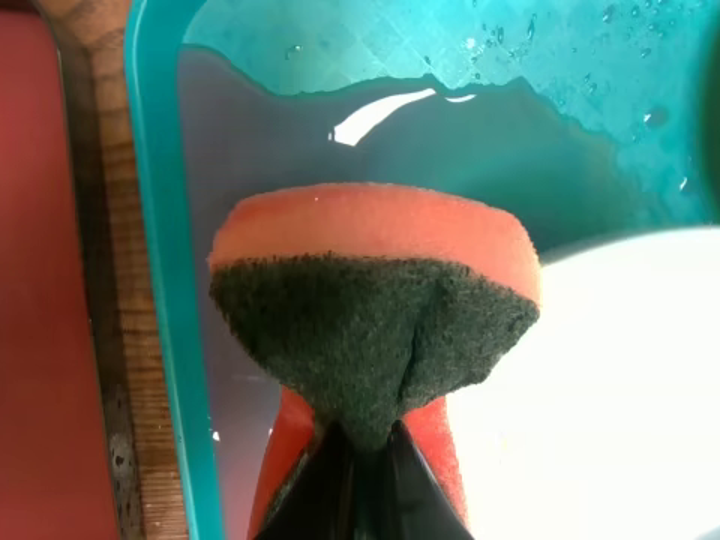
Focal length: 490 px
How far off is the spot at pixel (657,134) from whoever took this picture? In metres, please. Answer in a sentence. Seen from the camera, the spot at pixel (657,134) lies at a depth of 0.204 m.
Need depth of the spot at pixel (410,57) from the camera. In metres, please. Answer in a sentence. The camera sees the spot at pixel (410,57) at a depth of 0.184 m.
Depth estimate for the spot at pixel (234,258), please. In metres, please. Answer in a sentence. In this image, the depth of the spot at pixel (234,258) is roughly 0.082 m.
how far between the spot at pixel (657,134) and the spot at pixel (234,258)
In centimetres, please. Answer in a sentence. The Euclidean distance from the spot at pixel (657,134) to the spot at pixel (234,258) measures 20.0 cm.
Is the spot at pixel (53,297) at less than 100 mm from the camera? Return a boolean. False
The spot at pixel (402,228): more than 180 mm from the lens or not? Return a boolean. False
